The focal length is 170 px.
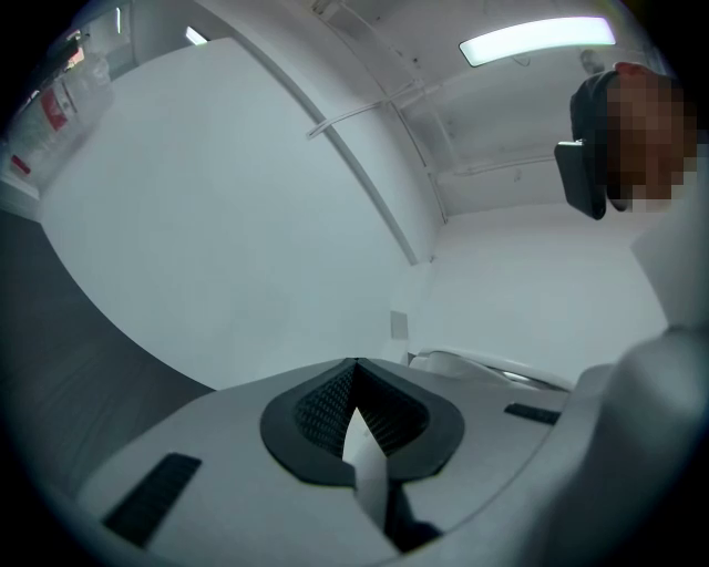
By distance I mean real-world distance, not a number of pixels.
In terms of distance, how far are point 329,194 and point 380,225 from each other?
0.435 metres

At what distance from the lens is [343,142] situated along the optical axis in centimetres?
82.9

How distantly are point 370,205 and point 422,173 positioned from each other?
918 mm

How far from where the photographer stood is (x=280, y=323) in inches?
27.59

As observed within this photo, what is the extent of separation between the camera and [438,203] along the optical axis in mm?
1684

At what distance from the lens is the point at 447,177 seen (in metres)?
1.547

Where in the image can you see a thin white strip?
(365, 453)

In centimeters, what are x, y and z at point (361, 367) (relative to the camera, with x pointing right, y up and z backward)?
(0.5, -5.5, -9.7)

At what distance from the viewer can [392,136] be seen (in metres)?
1.152

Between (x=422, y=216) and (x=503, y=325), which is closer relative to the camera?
(x=503, y=325)

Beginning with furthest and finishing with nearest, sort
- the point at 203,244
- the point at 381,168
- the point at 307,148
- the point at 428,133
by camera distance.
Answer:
1. the point at 428,133
2. the point at 381,168
3. the point at 307,148
4. the point at 203,244

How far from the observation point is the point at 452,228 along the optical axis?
65.56 inches

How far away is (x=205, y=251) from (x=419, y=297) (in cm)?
130.4

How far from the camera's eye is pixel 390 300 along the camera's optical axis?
48.42 inches

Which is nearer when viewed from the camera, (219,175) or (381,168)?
(219,175)

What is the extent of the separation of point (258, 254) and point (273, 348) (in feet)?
1.367

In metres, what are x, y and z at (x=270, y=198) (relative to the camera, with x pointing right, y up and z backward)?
(-0.362, 0.356, -0.646)

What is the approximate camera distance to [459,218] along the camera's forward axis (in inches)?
67.20
